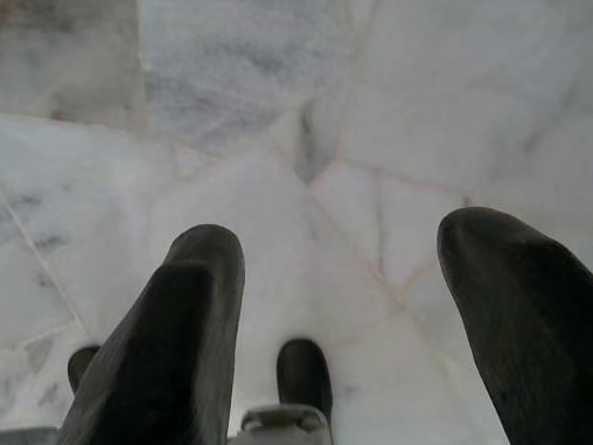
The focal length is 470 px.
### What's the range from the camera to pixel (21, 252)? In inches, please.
26.8

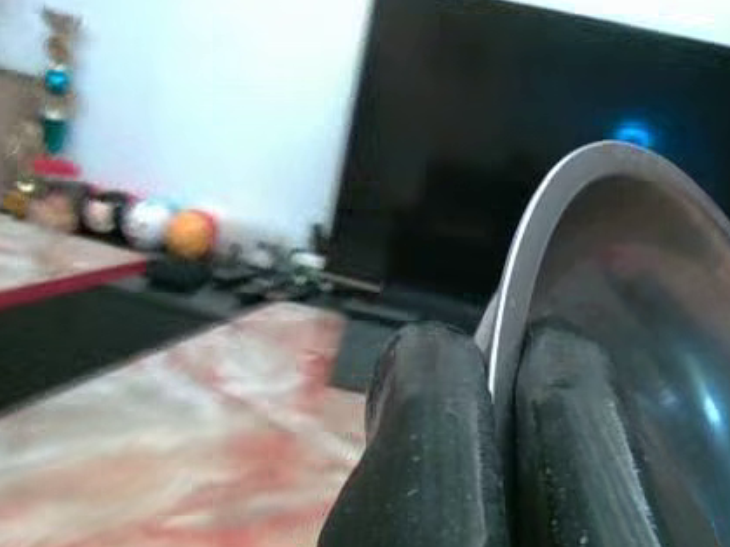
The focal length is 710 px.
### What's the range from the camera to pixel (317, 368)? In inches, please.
27.4

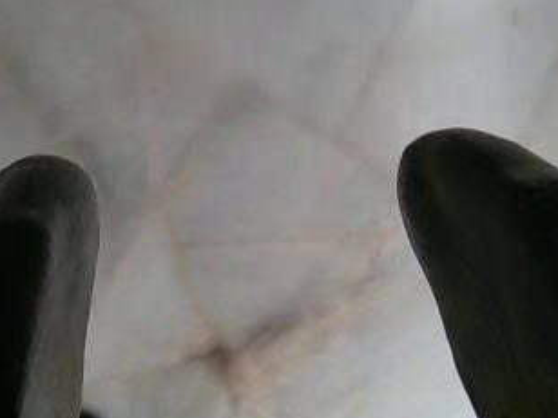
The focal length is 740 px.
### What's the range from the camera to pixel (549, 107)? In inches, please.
27.5

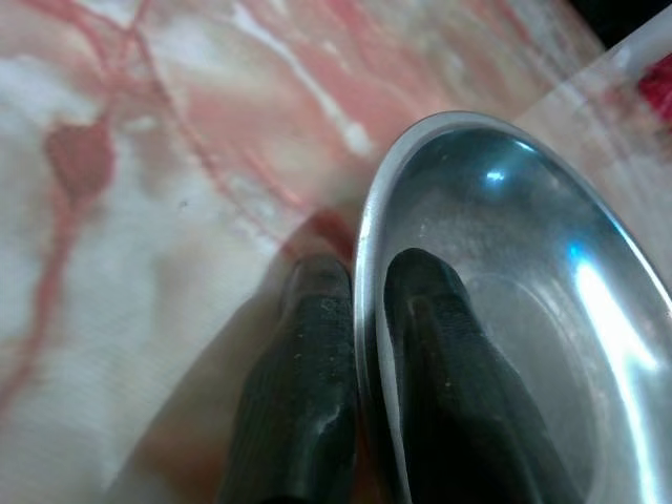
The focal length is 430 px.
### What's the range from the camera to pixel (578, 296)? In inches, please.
7.5

